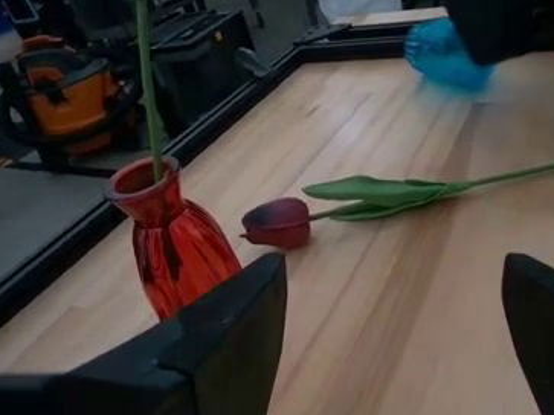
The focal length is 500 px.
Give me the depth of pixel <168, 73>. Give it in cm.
222.5 centimetres
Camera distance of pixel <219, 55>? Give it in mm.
2209 millimetres
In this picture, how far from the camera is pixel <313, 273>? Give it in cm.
31.3 centimetres
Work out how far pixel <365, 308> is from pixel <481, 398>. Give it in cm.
8.2 centimetres
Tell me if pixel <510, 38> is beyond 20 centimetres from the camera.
yes
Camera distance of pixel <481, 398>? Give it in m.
0.211 metres
